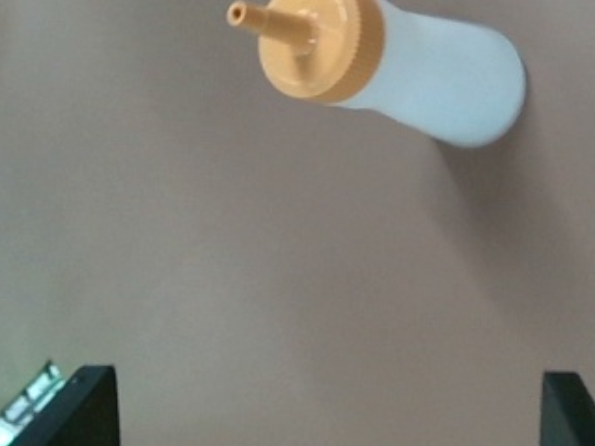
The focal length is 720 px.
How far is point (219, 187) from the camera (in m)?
0.528
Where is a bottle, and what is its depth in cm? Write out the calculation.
Location: (338, 45)
Edge pixels: (358, 108), (392, 6)
Span in the image = √((392 - 358)² + (108 - 6)²) = 108 px
Physical span ≈ 4.7 cm
Distance from the camera = focal length × physical span / span in the image = 720 × 4.7 / 108 = 31.3 cm
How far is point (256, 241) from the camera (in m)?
0.505
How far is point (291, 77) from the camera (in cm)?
29.8
